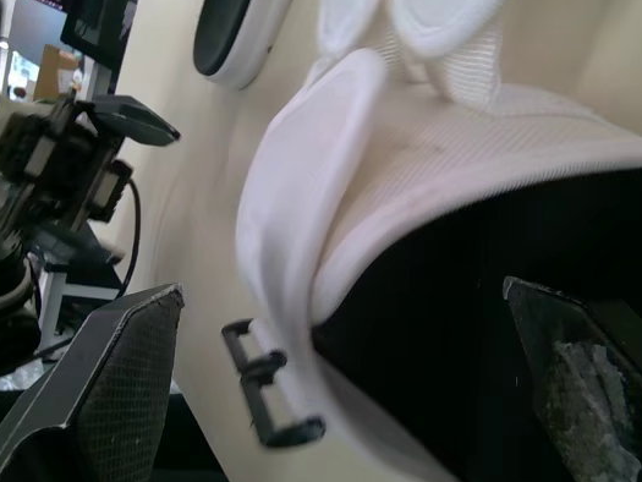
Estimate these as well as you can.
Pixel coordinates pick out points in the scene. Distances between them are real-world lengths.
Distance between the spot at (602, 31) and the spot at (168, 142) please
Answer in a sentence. A straight line from the spot at (602, 31) to the spot at (168, 142) would be 20.4 centimeters long.
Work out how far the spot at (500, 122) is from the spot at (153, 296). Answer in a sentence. The spot at (500, 122) and the spot at (153, 296) sit about 7.8 centimeters from each other.
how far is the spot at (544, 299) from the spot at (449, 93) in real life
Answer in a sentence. The actual distance between the spot at (449, 93) and the spot at (544, 299) is close to 5.0 centimeters.
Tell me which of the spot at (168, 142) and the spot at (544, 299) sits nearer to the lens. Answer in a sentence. Out of the spot at (168, 142) and the spot at (544, 299), closest to the camera is the spot at (544, 299).
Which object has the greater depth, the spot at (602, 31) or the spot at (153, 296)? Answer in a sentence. Comparing how far the spot at (602, 31) and the spot at (153, 296) are from the camera, the farther is the spot at (602, 31).
